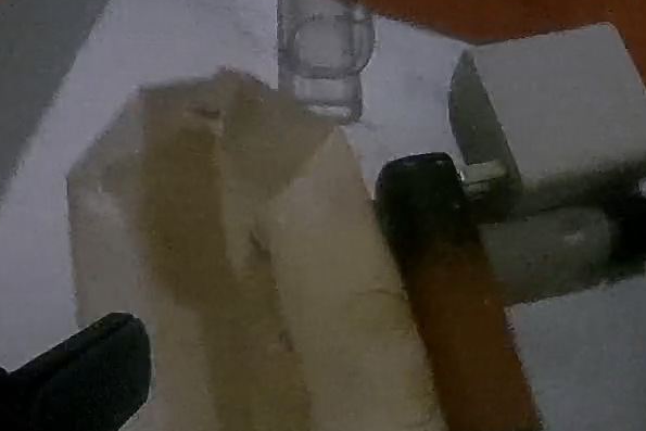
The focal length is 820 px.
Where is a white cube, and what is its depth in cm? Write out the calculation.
Pixel: (557, 106)
Edge pixels: (540, 36), (573, 202)
Apparent size = √((573 − 540)² + (202 − 36)²) = 169 px
Actual size ≈ 5.9 cm
Depth = focal length × actual size / apparent size = 820 × 5.9 / 169 = 28.6 cm
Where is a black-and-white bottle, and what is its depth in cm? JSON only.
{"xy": [602, 236], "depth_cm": 26.5}
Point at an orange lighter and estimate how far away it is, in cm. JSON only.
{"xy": [472, 336], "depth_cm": 23.2}
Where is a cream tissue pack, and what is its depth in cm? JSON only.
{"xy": [243, 280], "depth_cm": 20.8}
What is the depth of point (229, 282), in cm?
20.8
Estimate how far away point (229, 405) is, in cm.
19.7
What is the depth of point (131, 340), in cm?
12.4
